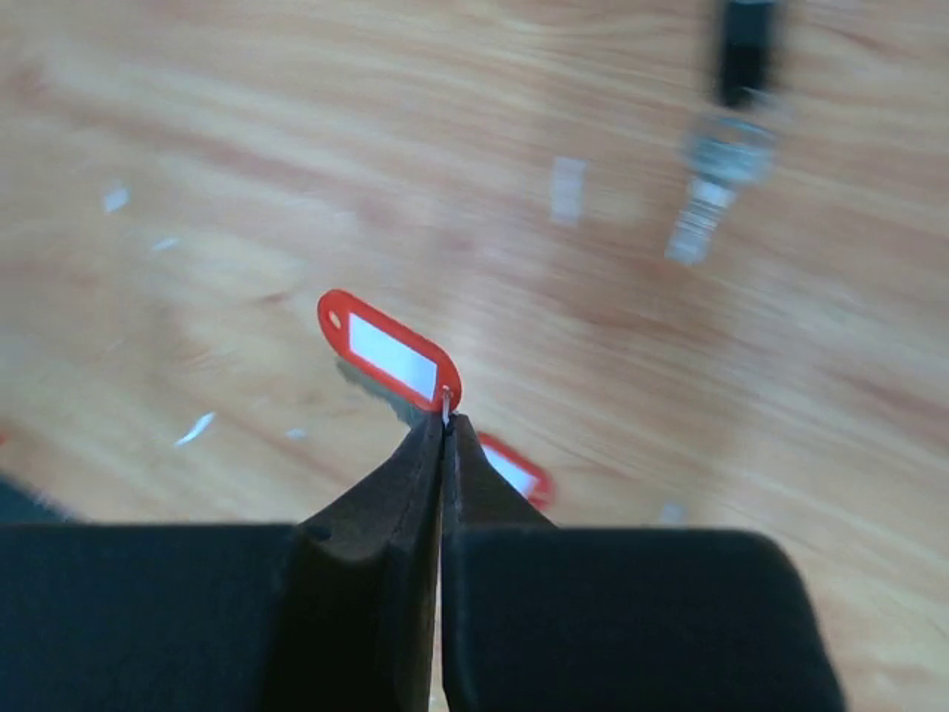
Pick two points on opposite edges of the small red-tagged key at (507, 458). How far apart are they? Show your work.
Real size ≈ 4.5 cm
Edges: (479, 432), (552, 500)
Apparent size = √((552 − 479)² + (500 − 432)²) = 100 px
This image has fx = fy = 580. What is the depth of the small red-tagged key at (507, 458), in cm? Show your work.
Depth = focal length × real size ÷ apparent size = 580 × 4.5 ÷ 100 = 26.1 cm
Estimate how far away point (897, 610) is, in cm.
22.1
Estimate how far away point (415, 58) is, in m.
0.243
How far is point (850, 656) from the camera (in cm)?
23.2
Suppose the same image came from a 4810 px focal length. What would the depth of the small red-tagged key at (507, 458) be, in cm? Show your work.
Depth = focal length × real size ÷ apparent size = 4810 × 4.5 ÷ 100 = 216.4 cm
